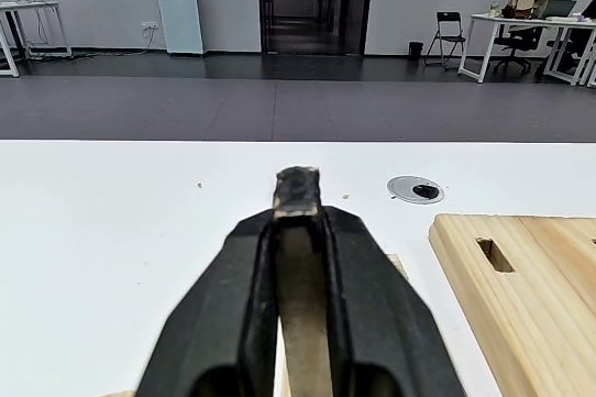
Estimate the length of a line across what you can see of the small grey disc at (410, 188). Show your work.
True span ≈ 5.8 cm
Edges: (387, 185), (443, 194)
Span in pixels = sqrt((443 - 387)^2 + (194 - 185)^2) = 57 px
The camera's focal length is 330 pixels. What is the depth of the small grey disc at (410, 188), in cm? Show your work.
Depth = focal length * true span / span in pixels = 330 * 5.8 / 57 = 33.6 cm
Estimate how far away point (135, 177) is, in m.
0.33
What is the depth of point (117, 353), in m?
0.18
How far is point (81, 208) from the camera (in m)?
0.29
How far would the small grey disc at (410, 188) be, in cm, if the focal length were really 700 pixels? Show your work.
Depth = focal length * true span / span in pixels = 700 * 5.8 / 57 = 71.2 cm
